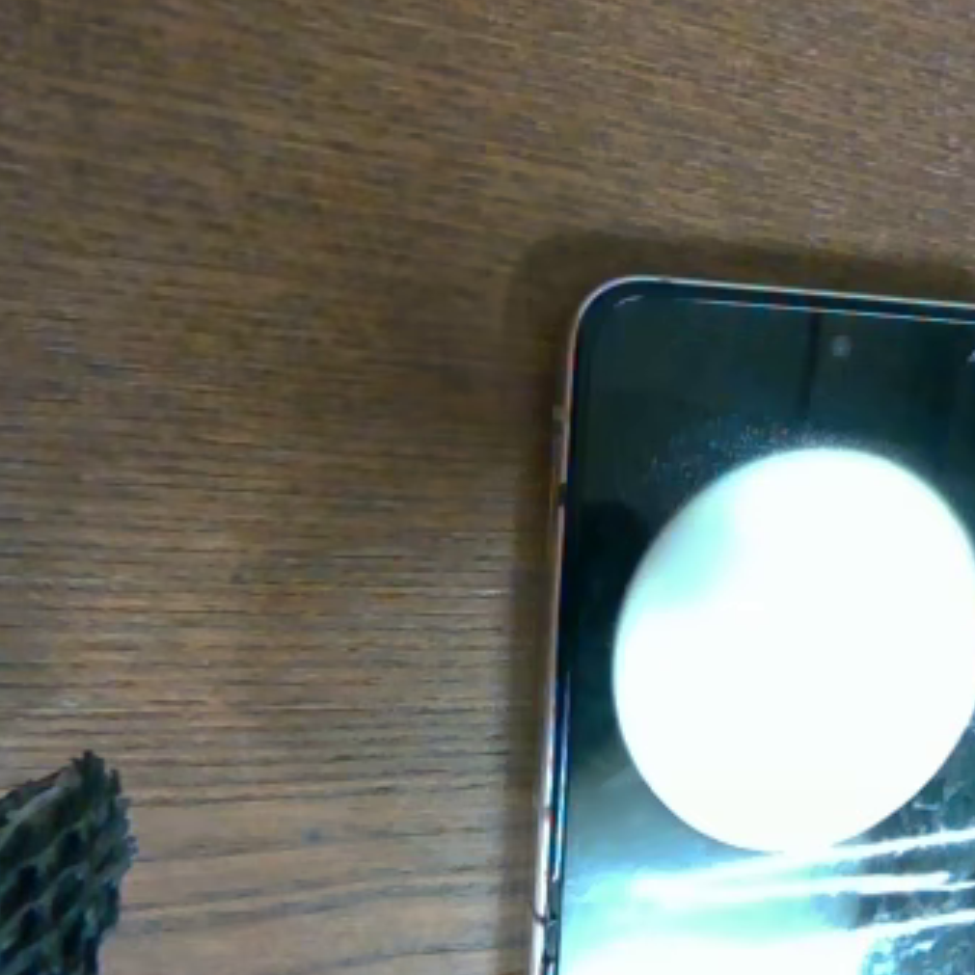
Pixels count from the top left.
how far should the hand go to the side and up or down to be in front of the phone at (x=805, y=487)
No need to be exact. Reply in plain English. 31 millimetres right and 19 millimetres up should do it.
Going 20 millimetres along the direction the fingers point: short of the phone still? yes
